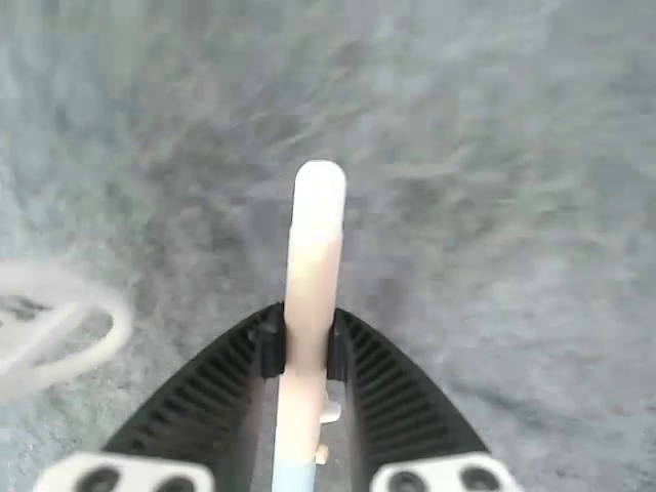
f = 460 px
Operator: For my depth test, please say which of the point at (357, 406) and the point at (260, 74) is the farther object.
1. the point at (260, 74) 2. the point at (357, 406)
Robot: 1. the point at (260, 74)
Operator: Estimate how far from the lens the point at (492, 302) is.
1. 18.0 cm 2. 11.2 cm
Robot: 1. 18.0 cm
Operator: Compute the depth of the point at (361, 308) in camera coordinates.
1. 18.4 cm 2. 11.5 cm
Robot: 1. 18.4 cm
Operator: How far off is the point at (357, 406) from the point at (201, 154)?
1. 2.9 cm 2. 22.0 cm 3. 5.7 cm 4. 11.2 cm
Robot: 4. 11.2 cm
